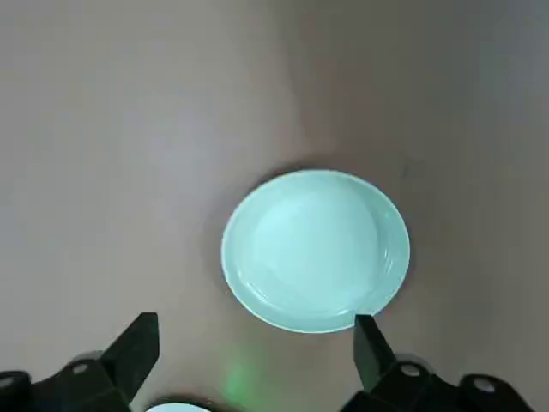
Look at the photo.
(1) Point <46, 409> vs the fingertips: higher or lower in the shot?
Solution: Lower
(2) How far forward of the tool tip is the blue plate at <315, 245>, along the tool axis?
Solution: 8.0 inches
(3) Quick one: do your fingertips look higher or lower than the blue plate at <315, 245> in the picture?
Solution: Lower
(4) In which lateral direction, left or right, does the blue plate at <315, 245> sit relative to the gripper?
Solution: Right
